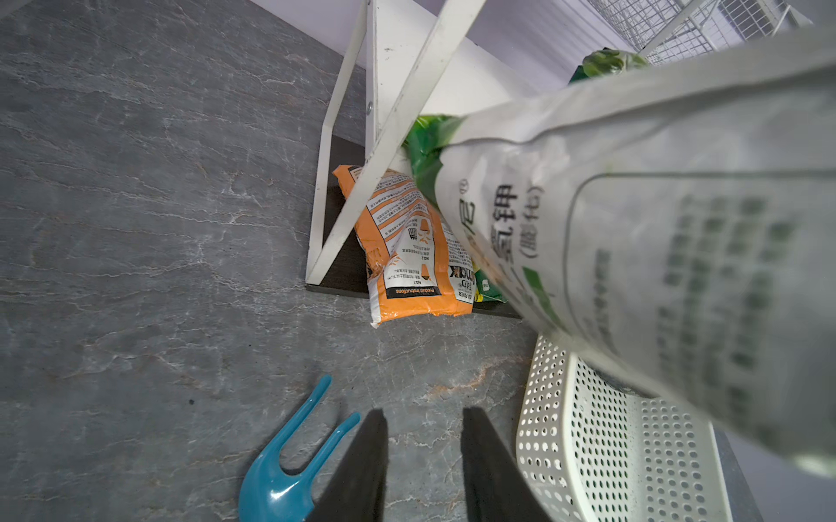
Prompt: If the white perforated plastic basket near x=616, y=455 stays put, which way does the orange bag near x=419, y=262 go to reach it, right or left?
A. right
B. left
Response: A

Prompt: Which way does the white perforated plastic basket near x=616, y=455 have to go in the picture to reach the orange bag near x=419, y=262? Up or down?
A. down
B. up
Response: B

